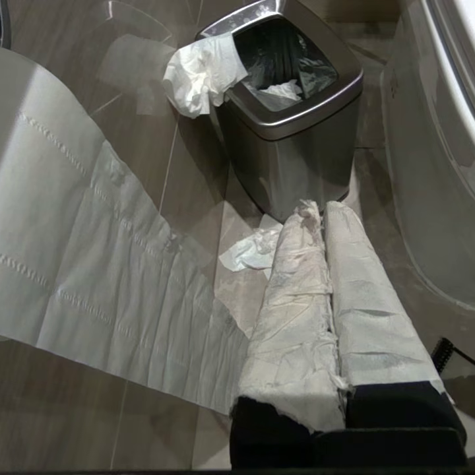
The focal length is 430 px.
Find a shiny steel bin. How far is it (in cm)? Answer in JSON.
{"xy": [285, 131], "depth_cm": 55.4}
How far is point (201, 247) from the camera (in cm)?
71.8
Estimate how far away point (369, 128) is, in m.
0.897
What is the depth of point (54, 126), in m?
0.176
